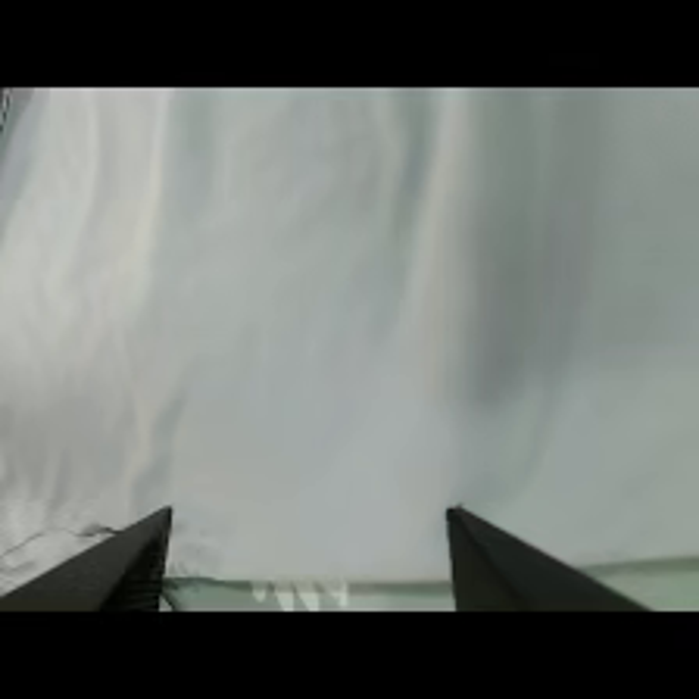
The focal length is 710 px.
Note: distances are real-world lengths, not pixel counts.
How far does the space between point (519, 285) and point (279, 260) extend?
11.5cm

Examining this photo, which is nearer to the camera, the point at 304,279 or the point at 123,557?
the point at 123,557

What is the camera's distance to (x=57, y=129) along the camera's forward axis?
1.373 ft

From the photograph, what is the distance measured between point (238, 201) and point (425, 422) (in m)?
0.134

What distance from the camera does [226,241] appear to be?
337 millimetres

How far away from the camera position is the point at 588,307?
22.3 centimetres

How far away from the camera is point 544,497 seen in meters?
0.248

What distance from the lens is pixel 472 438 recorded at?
0.860 feet

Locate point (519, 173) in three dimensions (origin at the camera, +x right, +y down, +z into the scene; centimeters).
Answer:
(6.9, -6.9, 23.0)

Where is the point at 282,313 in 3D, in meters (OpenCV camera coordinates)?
(-0.009, -0.033, 0.320)

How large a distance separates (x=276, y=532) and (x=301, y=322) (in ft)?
0.355

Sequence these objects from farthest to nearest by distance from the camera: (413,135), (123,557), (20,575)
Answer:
(20,575), (413,135), (123,557)

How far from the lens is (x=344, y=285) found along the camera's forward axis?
29.1 cm

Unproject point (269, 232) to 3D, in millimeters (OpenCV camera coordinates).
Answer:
(-15, -69, 315)

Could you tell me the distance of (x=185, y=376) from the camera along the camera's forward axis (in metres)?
0.381

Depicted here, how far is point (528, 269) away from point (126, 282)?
243 mm

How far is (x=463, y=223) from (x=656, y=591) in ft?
0.442

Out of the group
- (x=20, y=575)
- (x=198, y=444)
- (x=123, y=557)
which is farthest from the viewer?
(x=20, y=575)

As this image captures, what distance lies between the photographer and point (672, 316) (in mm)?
207

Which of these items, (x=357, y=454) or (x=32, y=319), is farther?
(x=32, y=319)

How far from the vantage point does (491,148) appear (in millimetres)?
235

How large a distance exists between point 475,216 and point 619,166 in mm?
48

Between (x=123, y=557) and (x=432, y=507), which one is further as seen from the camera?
(x=432, y=507)
